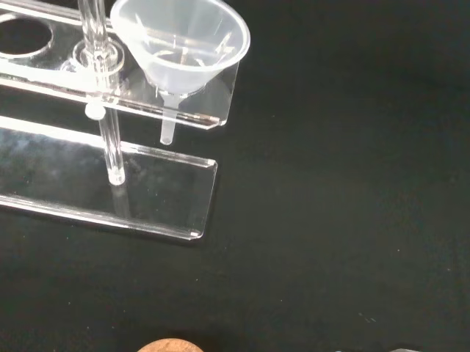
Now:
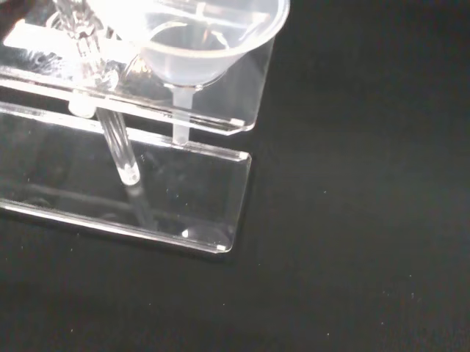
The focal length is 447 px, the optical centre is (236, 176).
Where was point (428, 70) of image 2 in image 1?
[358, 98]
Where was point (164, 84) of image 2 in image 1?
[159, 93]
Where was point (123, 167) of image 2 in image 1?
[111, 168]
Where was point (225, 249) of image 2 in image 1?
[198, 235]
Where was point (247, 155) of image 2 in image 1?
[214, 162]
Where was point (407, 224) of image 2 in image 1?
[343, 216]
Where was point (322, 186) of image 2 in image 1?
[275, 187]
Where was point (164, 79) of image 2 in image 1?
[160, 88]
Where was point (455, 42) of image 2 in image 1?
[379, 77]
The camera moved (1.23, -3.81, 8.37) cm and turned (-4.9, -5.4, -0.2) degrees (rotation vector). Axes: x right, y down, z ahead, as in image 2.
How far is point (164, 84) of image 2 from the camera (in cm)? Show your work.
Same point in image 1: (159, 93)
Lens distortion: small
With the camera's turn undone = (159, 93) rotated by (4.9, 5.4, 0.2) degrees = (201, 54)
Disparity in x = 201 − 164 = 37 px
Pixels from centre = 201 − 236 = -35 px
Depth = (focal length × move right − pixels from centre × move ahead) / disparity = (447 × 1.23 − (-35) × 8.37) / 37 = (549.81 − (-292.95)) / 37 = 842.76 / 37 = 22.8 cm
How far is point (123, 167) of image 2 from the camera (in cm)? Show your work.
Same point in image 1: (111, 168)
Lens distortion: small
With the camera's turn undone = (111, 168) rotated by (4.9, 5.4, 0.2) degrees = (155, 130)
Disparity in y = 130 − 167 = -37 px
Pixels from centre = 130 − 176 = -46 px
Depth = (focal length × move down − pixels from centre × move ahead) / disparity = (447 × (-3.81) − (-46) × 8.37) / (-37) = (-1703.07 − (-385.02)) / (-37) = -1318.05 / (-37) = 35.6 cm
